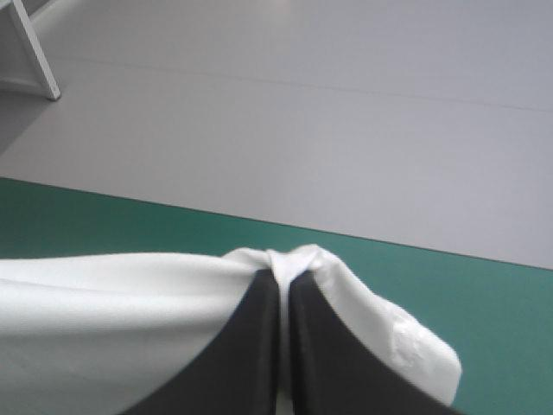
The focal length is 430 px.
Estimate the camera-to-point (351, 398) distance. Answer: About 6.3 centimetres
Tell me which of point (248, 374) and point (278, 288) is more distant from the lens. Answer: Point (278, 288)
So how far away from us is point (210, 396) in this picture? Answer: About 6.4 centimetres
